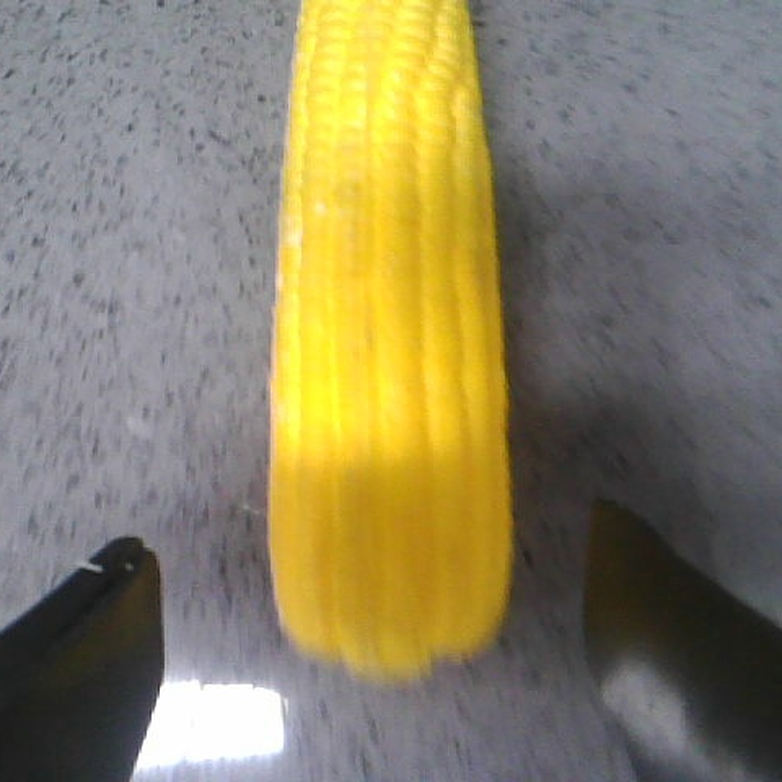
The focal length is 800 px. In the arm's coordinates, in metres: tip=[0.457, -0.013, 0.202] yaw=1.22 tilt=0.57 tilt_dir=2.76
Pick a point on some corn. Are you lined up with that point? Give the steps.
Corn: pixel (391, 517)
Going straight down, the gripper lands at: (379, 580)
Gap right in the picture ~ 0.002 m
Gap up in the picture ~ 0.011 m
Picture right, in the arm's axes = (cos(yaw), sin(yaw)) = (cos(1.22), sin(1.22)) = (0.344, 0.939)
Picture up, in the arm's axes = (-sin(yaw), cos(yaw)) = (-0.939, 0.344)
Move = gap right * picture right + gap up * picture up = 0.002 * (0.344, 0.939) + 0.011 * (-0.939, 0.344) = (-0.010, 0.006) m
Target = tip + move = (0.457, -0.013) + (-0.010, 0.006) = (0.447, -0.007) m
Length of the move = sqrt((-0.010)**2 + 0.006**2) = 0.012 m
Lined up (within 0.02 m)? 0.012 < 0.02, so yes
